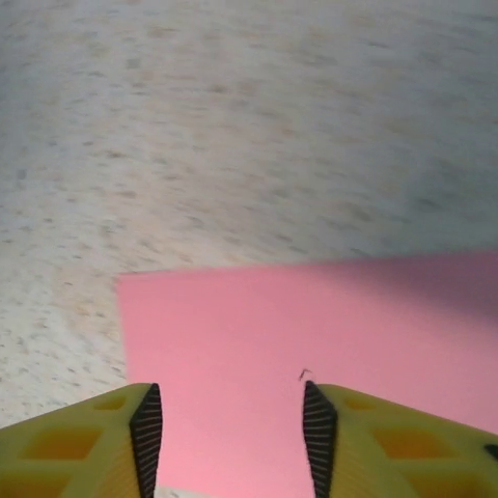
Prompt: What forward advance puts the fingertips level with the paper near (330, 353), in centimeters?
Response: 4.4 centimeters

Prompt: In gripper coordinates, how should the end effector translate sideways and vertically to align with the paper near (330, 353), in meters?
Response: 0.034 meters to the right, then 0.022 meters down

